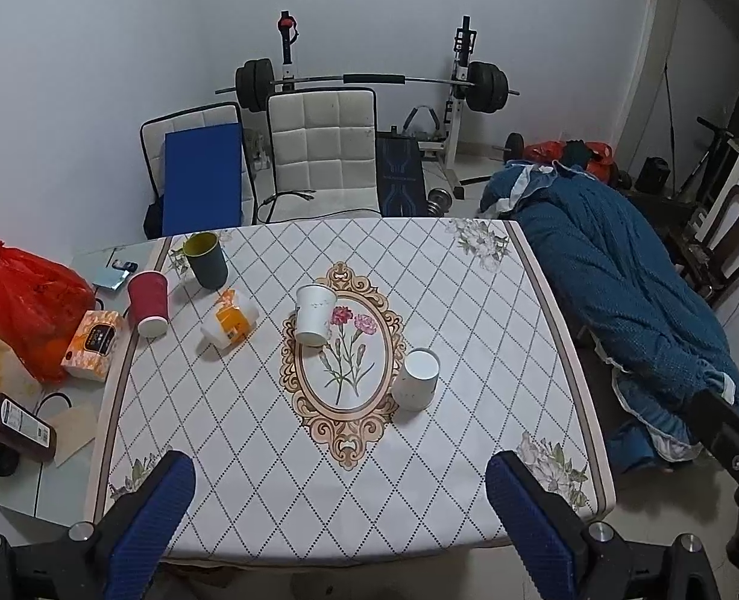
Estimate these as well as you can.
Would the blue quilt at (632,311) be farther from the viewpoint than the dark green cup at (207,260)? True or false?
True
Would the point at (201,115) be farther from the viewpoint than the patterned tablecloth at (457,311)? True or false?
True
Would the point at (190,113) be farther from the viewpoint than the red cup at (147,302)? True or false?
True
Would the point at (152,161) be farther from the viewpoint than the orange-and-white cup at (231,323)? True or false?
True
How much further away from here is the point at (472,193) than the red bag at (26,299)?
Approximately 72.3 inches
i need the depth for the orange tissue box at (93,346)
Approximately 22.0 inches
